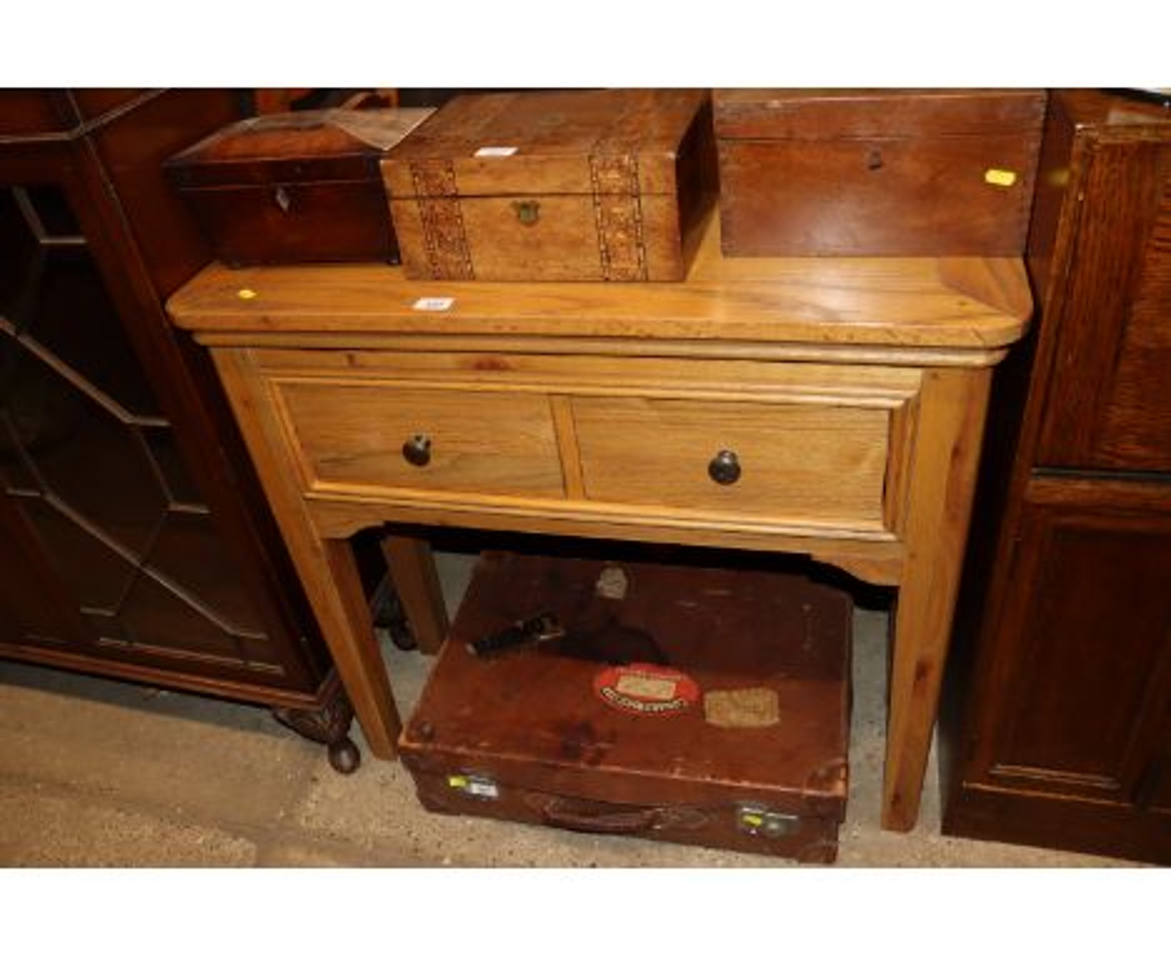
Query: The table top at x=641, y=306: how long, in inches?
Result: about 39.7 in
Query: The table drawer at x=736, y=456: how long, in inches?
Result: about 15.0 in
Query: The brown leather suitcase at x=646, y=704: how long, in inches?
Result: about 24.8 in
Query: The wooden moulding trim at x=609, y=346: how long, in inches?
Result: about 37.7 in
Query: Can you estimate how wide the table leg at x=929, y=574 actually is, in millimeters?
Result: about 63 mm
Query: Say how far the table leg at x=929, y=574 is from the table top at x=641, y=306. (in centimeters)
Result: about 50.5 cm
